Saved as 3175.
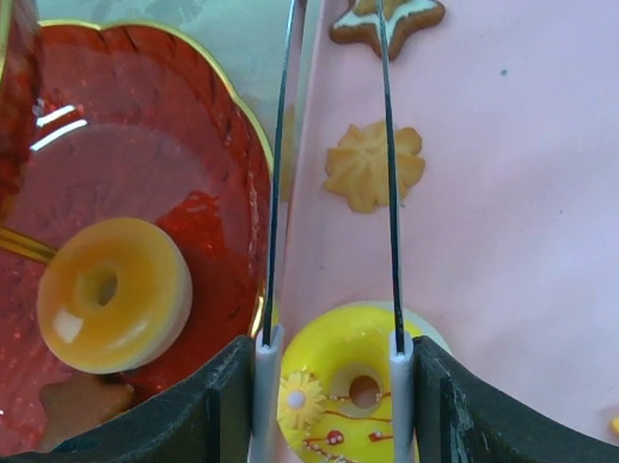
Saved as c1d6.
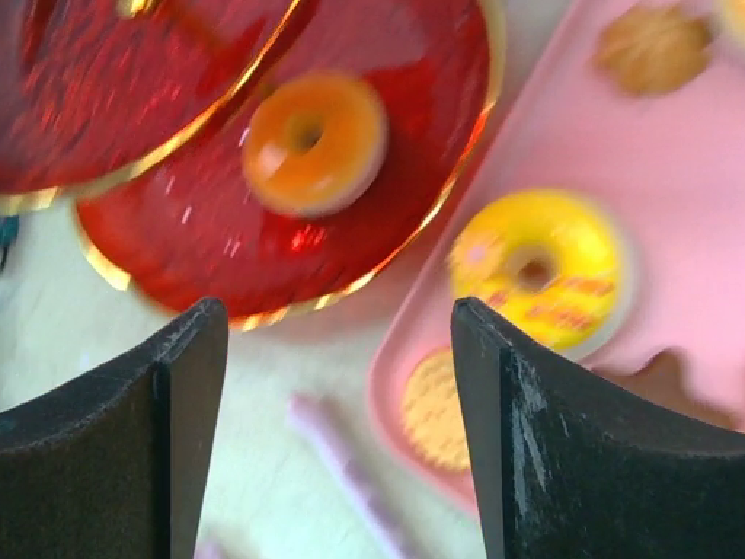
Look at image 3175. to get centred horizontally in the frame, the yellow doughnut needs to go right.
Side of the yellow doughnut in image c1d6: right.
